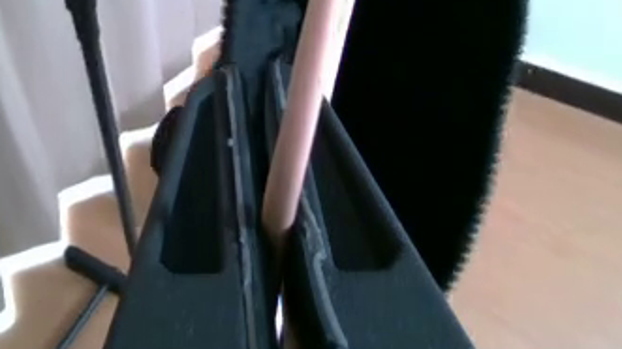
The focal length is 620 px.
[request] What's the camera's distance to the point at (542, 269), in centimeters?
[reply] 147.3 centimeters
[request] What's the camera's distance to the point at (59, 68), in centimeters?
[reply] 106.8 centimeters
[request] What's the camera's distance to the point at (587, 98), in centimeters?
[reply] 173.7 centimeters
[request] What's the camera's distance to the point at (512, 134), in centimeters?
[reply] 168.4 centimeters
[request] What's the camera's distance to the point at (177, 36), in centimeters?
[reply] 149.0 centimeters
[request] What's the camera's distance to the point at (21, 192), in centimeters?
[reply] 109.5 centimeters
